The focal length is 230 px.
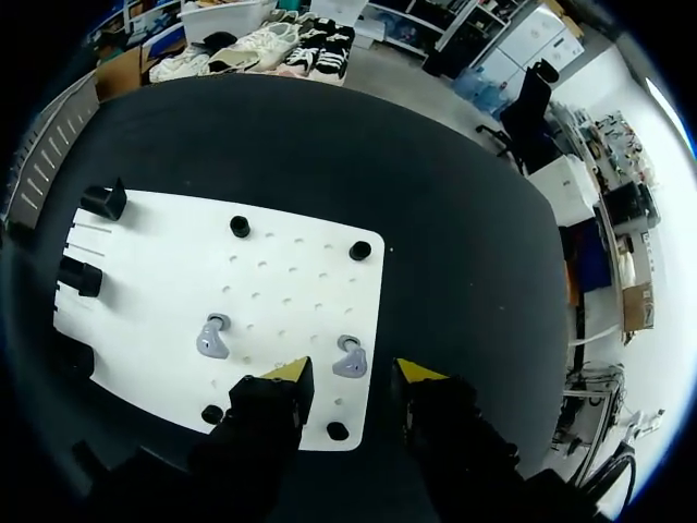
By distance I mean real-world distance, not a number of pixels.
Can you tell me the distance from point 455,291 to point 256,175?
19.2 cm

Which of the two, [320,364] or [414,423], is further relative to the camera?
[320,364]

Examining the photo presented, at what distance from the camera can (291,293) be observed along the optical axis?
5.48 inches

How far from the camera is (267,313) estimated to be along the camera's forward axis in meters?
0.132

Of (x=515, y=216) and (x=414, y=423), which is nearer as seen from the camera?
(x=414, y=423)

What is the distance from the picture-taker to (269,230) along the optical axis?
0.470 feet

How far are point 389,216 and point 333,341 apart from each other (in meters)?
0.108

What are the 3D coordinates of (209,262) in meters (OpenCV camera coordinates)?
(-0.092, -0.007, 0.127)

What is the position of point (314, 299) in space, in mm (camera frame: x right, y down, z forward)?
(-25, 16, 143)

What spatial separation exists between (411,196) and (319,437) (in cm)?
20.6

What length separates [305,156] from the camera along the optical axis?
173 mm

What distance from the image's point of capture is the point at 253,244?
13.8 cm

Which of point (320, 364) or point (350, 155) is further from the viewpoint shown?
point (350, 155)

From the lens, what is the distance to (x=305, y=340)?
5.34 inches

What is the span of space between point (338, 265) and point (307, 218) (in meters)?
0.039

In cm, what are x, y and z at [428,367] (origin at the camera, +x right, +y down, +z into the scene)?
(6.0, 7.5, 16.5)

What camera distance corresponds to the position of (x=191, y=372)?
10.8cm

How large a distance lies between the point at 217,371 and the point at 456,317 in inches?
7.38

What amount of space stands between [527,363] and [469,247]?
0.167 metres

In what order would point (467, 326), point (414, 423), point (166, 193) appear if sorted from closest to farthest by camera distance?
point (414, 423) → point (166, 193) → point (467, 326)

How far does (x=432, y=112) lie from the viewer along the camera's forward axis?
1.503 m

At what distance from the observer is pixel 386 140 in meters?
0.204

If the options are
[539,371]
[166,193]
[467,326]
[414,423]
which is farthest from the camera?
[539,371]
